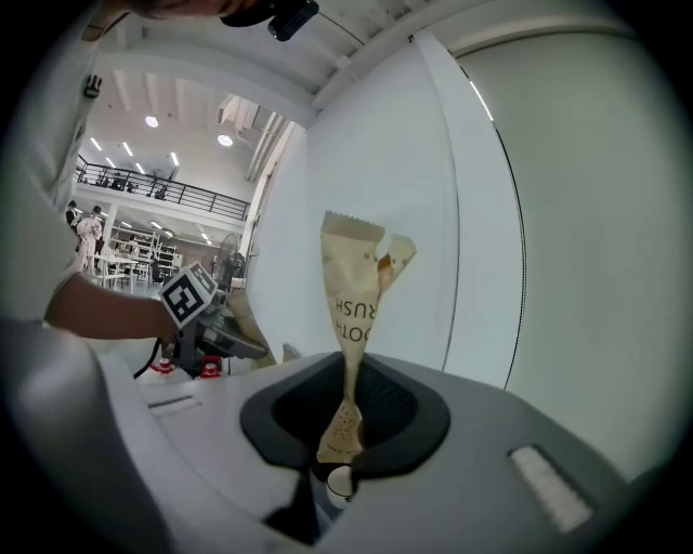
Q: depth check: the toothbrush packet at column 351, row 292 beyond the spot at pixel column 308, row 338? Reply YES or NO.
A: NO
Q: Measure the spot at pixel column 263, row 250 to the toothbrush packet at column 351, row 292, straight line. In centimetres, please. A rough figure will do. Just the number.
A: 158
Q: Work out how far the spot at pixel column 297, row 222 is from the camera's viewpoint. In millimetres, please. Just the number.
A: 866
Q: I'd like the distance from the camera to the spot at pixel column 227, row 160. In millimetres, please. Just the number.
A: 4621
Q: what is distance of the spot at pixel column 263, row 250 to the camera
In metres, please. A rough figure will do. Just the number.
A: 1.43
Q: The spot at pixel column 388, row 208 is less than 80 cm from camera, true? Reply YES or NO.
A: YES
